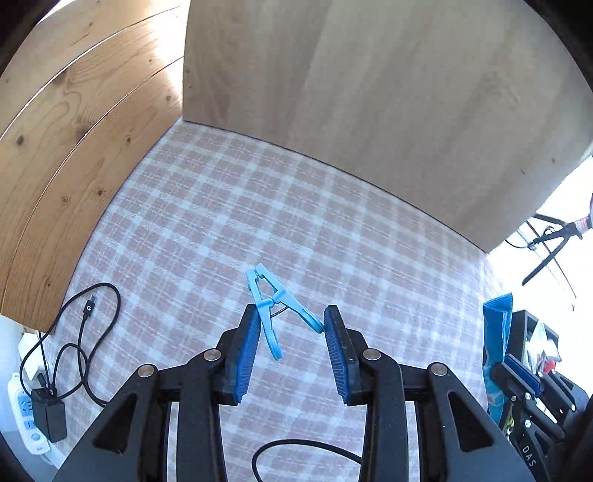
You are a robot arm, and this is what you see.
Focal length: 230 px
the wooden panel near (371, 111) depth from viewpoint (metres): 0.286
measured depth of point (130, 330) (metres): 0.241
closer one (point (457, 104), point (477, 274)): point (457, 104)
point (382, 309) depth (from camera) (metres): 0.310
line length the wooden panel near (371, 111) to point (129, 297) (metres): 0.444
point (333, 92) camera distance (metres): 0.280
